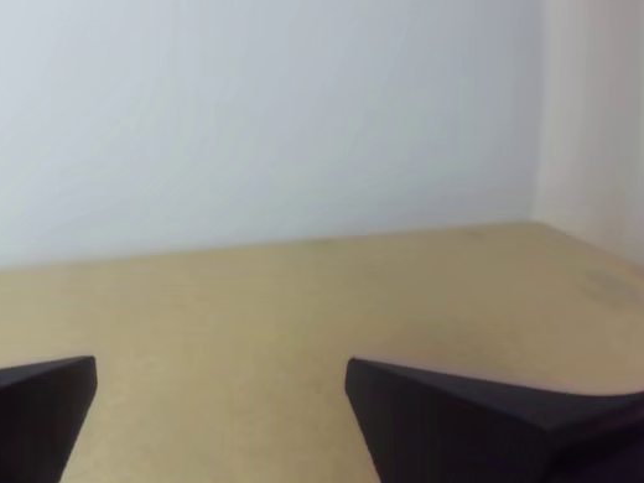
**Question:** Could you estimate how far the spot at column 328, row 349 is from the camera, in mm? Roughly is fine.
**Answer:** 356

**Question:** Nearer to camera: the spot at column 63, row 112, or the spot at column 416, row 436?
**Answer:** spot at column 416, row 436

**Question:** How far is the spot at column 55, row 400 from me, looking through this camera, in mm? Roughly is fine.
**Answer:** 71

